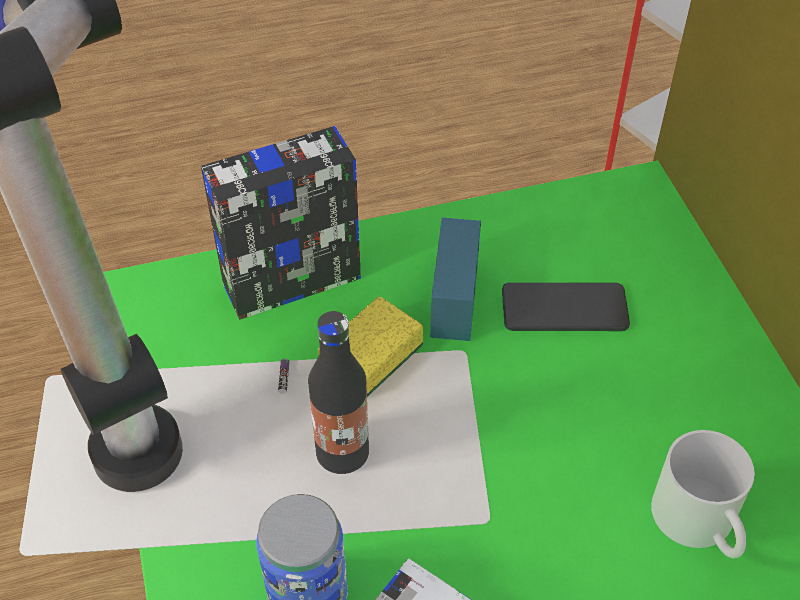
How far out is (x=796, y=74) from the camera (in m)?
1.180

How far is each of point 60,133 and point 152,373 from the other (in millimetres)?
1754

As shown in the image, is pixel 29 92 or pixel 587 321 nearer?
pixel 29 92

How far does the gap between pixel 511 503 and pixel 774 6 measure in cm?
60.5

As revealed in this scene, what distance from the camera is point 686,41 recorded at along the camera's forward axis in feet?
4.607

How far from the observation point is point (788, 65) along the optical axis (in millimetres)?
1191

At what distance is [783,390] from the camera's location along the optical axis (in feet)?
4.295

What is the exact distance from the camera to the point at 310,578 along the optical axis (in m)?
1.031

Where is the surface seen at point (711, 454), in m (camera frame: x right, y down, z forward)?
(0.333, 0.165, 1.190)

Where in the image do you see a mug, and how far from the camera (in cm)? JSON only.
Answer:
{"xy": [708, 479], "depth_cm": 122.4}

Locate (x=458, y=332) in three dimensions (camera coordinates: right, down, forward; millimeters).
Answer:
(71, 39, 1345)

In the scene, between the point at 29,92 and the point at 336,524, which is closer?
the point at 29,92

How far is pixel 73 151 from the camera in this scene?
105.12 inches

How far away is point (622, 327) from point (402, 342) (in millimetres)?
275

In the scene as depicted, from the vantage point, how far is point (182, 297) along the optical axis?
1401 mm

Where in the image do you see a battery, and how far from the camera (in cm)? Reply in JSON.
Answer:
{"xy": [283, 376], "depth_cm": 130.8}

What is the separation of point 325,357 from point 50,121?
6.183 ft

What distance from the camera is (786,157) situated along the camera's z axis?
123.3cm

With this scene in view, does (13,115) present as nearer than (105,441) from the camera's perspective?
Yes
